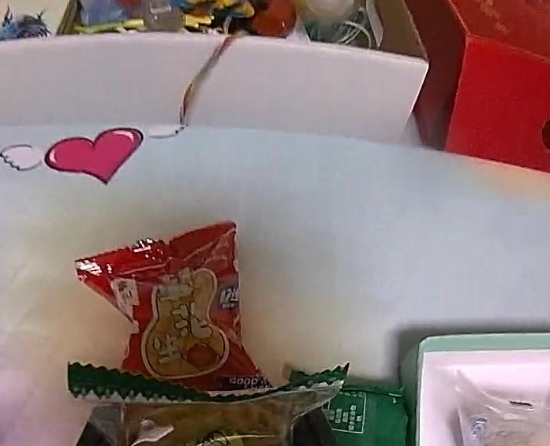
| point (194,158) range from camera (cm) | 28.1 |
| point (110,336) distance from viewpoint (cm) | 21.0 |
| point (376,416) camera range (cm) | 18.3 |
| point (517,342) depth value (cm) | 21.0 |
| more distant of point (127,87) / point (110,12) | point (110,12) |
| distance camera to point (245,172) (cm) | 28.0 |
